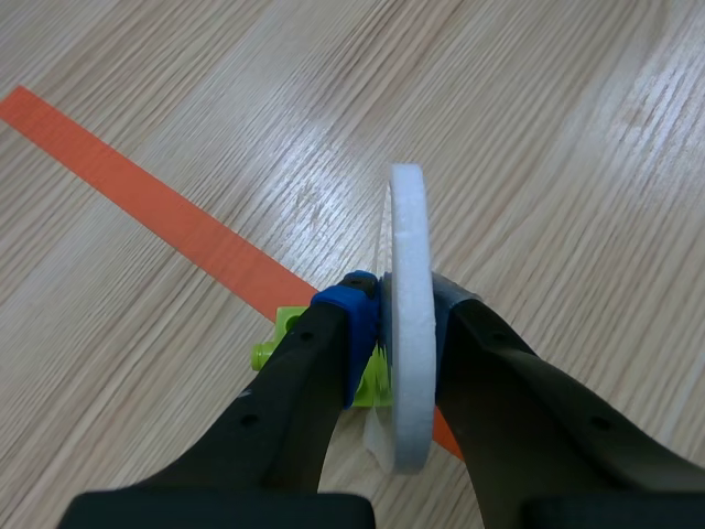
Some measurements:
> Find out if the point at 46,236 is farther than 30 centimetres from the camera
no
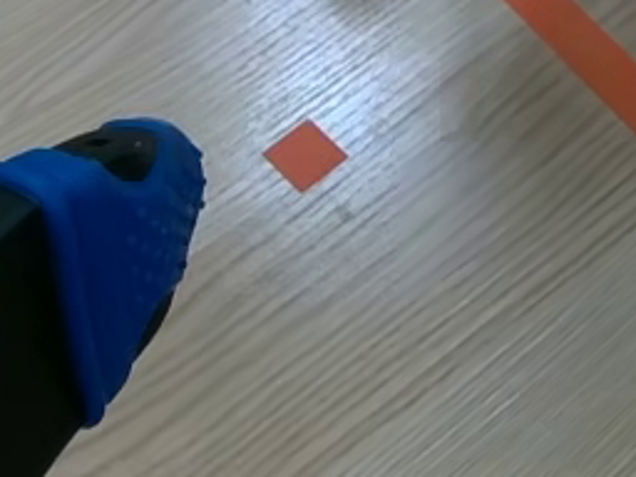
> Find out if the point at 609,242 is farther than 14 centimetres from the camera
yes
